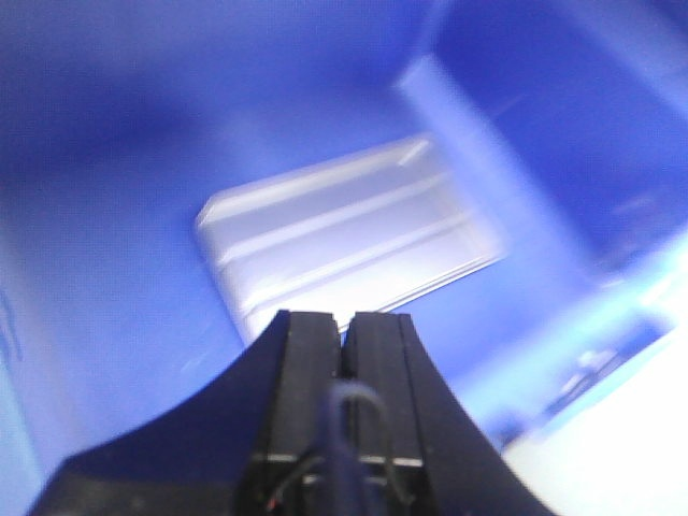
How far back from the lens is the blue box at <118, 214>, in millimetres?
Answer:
The camera is 400 mm from the blue box at <118, 214>.
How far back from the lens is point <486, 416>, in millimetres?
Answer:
The camera is 251 mm from point <486, 416>.
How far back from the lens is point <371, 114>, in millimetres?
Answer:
The camera is 525 mm from point <371, 114>.
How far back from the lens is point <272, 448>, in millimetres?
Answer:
The camera is 74 mm from point <272, 448>.
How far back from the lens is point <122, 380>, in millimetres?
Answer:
The camera is 345 mm from point <122, 380>.
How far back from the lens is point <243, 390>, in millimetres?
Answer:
The camera is 83 mm from point <243, 390>.
